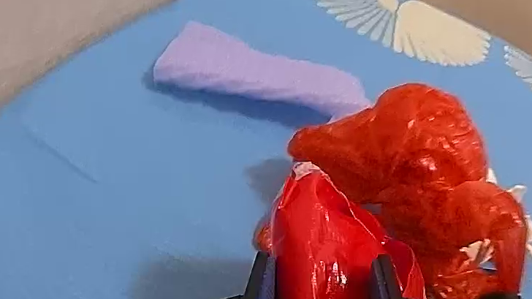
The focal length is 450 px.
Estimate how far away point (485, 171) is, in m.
0.20
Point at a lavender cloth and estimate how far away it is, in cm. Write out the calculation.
Position in the image: (245, 71)
Endpoints: (164, 50), (365, 93)
Size in pixels = √((365 − 164)² + (93 − 50)²) = 206 px
Real size ≈ 15.1 cm
Distance = focal length × real size ÷ size in pixels = 450 × 15.1 ÷ 206 = 33.0 cm
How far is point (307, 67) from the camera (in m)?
0.34
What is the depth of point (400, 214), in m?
0.20
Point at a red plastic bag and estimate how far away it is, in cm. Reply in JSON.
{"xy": [325, 284], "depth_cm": 11.4}
